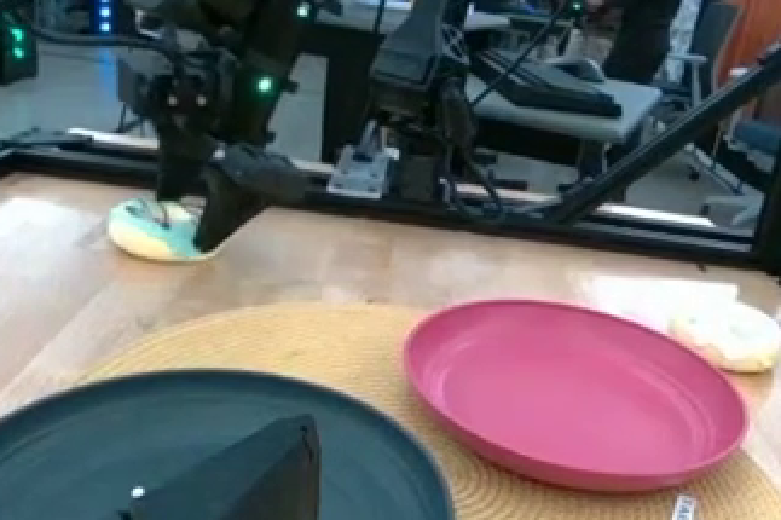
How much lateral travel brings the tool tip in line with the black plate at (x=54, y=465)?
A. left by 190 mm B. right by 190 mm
A. left by 190 mm
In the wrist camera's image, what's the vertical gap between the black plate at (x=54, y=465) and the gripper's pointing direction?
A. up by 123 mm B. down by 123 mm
B. down by 123 mm
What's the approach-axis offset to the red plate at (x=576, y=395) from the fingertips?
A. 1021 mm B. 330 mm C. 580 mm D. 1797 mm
B. 330 mm
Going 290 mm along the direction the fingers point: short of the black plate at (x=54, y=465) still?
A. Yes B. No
B. No
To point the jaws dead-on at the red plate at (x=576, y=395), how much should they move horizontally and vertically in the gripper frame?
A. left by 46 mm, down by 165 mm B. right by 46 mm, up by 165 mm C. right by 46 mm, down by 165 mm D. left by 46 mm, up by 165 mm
C. right by 46 mm, down by 165 mm
